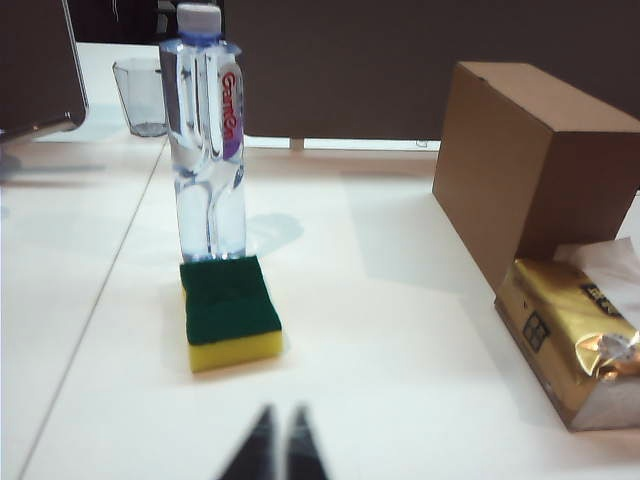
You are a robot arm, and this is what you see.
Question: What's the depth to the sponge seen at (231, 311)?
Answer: 361 millimeters

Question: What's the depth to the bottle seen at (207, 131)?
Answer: 365 millimeters

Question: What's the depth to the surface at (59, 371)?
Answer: 334 millimeters

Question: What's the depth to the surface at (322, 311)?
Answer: 411 millimeters

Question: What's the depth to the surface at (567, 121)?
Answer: 366 millimeters

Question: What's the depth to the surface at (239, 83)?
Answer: 359 millimeters

